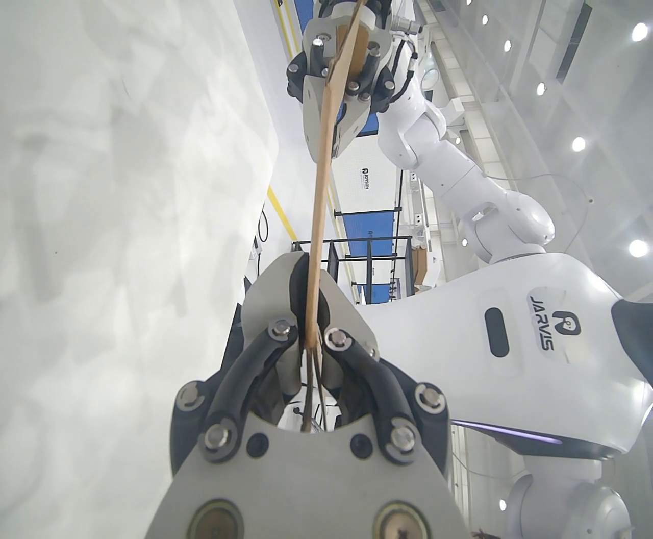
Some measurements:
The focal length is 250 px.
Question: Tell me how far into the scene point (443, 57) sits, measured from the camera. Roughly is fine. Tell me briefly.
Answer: Maybe 479cm.

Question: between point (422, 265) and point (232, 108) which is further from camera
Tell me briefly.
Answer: Point (422, 265) is more distant.

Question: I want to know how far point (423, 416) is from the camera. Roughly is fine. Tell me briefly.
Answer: About 7cm.

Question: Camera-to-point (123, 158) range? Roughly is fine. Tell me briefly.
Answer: Maybe 22cm.

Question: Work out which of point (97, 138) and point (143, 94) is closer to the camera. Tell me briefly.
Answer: I'd say point (97, 138).

